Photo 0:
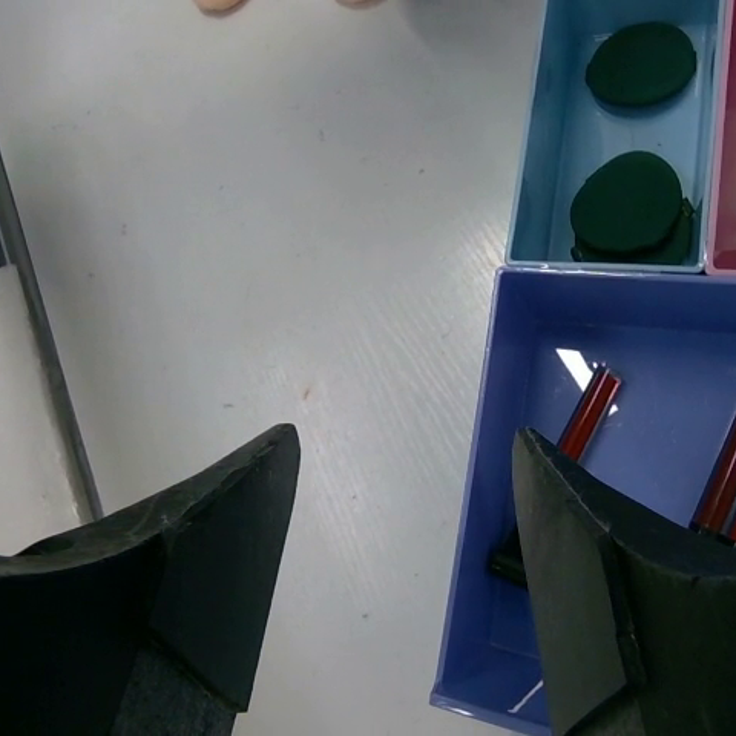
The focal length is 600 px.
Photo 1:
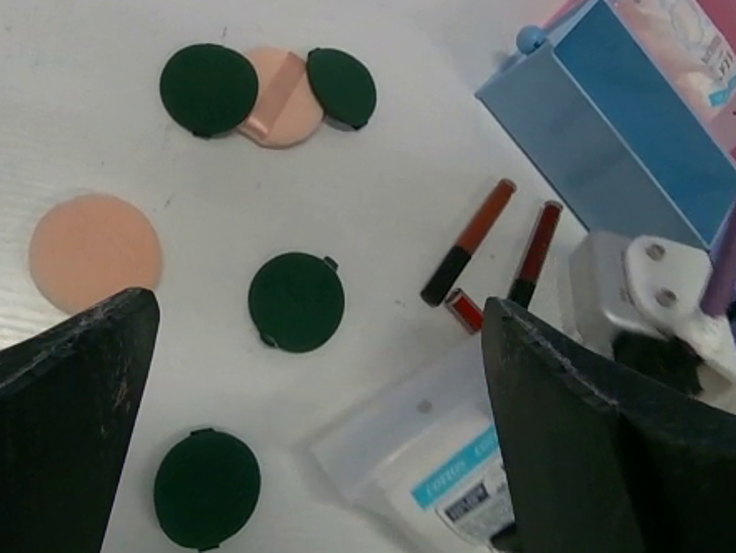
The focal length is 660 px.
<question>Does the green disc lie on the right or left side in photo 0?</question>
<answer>right</answer>
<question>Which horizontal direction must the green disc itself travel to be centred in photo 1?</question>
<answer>right</answer>
